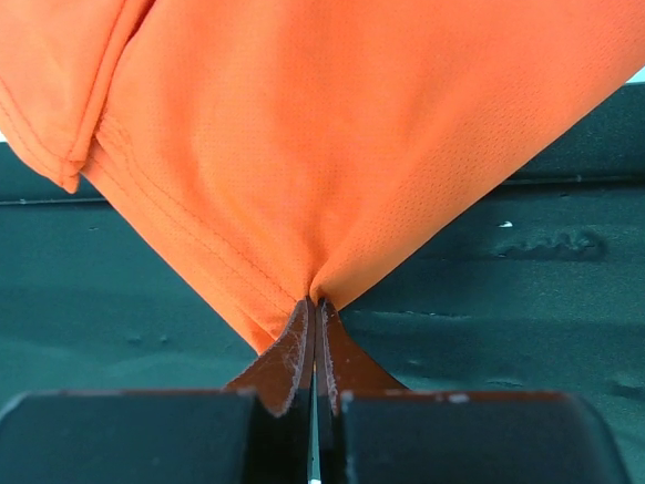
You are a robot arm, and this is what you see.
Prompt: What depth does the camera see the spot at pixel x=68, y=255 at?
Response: 7.4 inches

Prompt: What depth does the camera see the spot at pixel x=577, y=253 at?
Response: 4.8 inches

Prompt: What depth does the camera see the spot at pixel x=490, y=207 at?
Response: 5.0 inches

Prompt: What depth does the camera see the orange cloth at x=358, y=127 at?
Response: 5.0 inches

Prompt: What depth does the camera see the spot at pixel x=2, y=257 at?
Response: 7.9 inches

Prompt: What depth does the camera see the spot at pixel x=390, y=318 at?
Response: 5.7 inches

